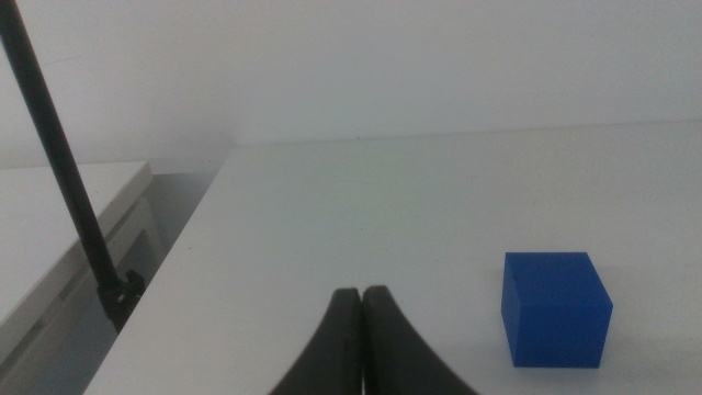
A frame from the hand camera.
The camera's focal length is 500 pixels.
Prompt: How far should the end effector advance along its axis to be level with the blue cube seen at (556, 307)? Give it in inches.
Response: 5 inches

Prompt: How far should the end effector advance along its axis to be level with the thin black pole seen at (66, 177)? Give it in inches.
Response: 11 inches

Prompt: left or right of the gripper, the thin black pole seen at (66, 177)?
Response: Left

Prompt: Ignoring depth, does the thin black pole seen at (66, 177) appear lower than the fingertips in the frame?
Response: No

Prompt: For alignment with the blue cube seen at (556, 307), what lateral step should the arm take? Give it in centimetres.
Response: Right: 11 centimetres

